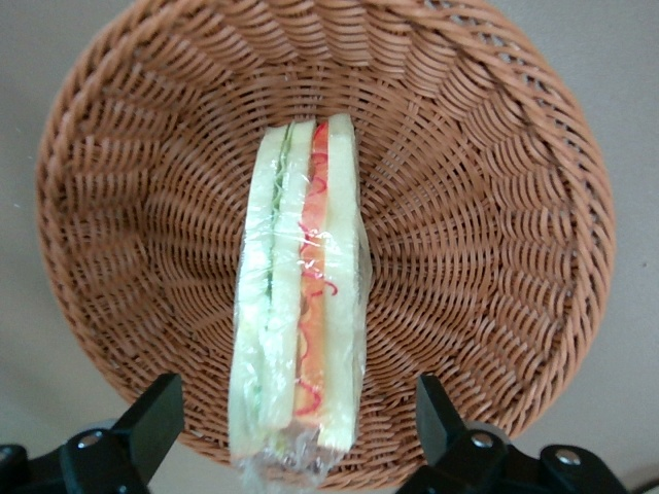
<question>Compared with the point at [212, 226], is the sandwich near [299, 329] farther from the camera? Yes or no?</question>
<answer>No</answer>
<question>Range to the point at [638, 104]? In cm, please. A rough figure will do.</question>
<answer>Approximately 20 centimeters</answer>
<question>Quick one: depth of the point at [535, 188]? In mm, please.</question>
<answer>Approximately 192 millimeters</answer>
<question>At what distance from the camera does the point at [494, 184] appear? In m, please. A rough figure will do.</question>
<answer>Approximately 0.22 meters</answer>
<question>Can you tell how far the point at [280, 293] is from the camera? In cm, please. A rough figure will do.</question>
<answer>Approximately 16 centimeters</answer>
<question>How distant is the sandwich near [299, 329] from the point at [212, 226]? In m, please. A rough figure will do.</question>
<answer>Approximately 0.12 meters</answer>
